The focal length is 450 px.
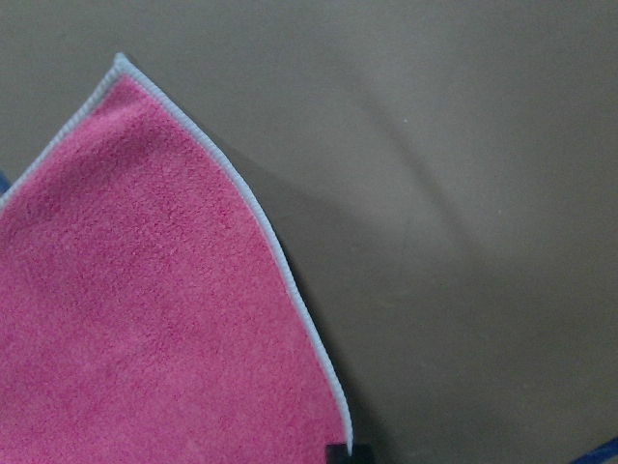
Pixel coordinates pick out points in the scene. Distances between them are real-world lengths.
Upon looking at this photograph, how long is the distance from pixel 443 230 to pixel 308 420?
5.11 inches

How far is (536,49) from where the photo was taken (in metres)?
0.215

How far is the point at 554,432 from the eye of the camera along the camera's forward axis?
0.253m

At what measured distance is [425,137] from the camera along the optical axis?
0.227 m

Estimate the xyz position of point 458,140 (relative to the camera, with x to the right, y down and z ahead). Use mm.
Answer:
(75, -45, 226)

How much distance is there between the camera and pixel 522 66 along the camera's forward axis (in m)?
0.217

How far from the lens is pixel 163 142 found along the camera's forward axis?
0.233 metres

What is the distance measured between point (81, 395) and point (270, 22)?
23.8 centimetres

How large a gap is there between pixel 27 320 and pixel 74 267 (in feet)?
0.152

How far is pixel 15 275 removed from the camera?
25.4 centimetres

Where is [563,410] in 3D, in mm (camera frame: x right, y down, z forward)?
(142, 101, 250)

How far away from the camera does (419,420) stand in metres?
0.258

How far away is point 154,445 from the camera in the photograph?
26.5cm

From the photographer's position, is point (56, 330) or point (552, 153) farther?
point (56, 330)

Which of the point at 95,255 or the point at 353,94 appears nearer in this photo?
the point at 353,94

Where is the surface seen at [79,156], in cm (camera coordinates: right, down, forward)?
(-12.2, -4.0, 23.7)

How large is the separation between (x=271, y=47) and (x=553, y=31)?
136 mm

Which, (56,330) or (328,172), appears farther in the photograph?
(56,330)

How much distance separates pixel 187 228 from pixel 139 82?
0.259ft

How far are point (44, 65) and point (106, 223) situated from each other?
88 millimetres

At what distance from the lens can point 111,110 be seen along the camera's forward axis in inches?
9.15
